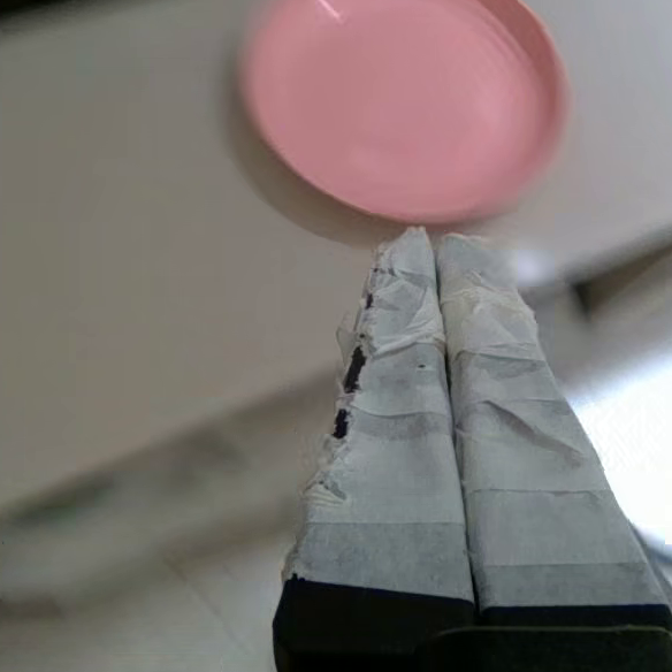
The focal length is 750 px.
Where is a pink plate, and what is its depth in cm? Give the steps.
Pixel: (403, 75)
Opposite edges: (250, 39), (558, 130)
Size in pixels = √((558 - 250)² + (130 - 39)²) = 321 px
Physical size ≈ 19.6 cm
Distance = focal length × physical size / size in pixels = 750 × 19.6 / 321 = 45.8 cm
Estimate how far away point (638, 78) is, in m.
0.51
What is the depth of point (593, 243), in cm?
46.3
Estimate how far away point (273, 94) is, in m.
0.45
